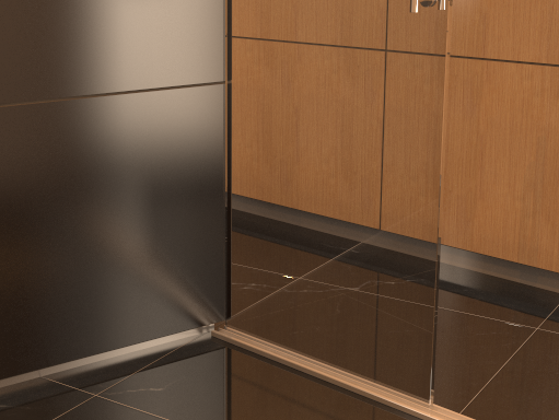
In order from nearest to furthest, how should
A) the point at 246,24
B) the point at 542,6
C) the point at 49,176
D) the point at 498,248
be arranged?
the point at 49,176 → the point at 246,24 → the point at 542,6 → the point at 498,248

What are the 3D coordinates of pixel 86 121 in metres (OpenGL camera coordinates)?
(-0.61, 0.28, -3.05)

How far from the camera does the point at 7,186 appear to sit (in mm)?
2923

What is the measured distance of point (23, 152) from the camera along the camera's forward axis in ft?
9.62

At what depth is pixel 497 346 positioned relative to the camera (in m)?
3.56

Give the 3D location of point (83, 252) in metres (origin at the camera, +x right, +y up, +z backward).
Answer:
(-0.64, -0.14, -3.15)

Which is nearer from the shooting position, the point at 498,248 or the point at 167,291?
the point at 167,291

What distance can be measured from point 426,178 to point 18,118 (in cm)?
124

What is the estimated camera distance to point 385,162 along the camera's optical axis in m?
2.96

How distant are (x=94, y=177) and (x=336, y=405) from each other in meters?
1.05

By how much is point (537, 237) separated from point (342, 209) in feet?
4.15

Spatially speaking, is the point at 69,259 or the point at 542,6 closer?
the point at 69,259

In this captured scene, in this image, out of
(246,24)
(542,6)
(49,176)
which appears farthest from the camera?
(542,6)

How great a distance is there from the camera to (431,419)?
2.99 metres

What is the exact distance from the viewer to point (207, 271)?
11.4 feet

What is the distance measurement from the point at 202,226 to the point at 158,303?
0.31 meters

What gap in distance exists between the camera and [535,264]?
4075mm

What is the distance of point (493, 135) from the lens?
407 centimetres

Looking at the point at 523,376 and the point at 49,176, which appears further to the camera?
the point at 523,376

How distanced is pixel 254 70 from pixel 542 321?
4.91 feet

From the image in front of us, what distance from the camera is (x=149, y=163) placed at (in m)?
3.23

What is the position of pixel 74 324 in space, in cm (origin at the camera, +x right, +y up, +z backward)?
(-67, -38, -319)

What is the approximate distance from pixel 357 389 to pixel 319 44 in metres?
1.10
